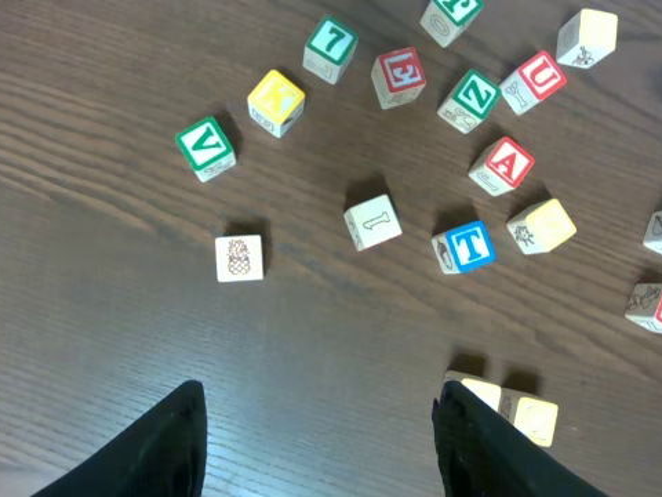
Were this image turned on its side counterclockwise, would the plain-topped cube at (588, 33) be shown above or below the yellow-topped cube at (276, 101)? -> above
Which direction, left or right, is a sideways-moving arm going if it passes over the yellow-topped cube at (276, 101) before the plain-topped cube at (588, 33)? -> right
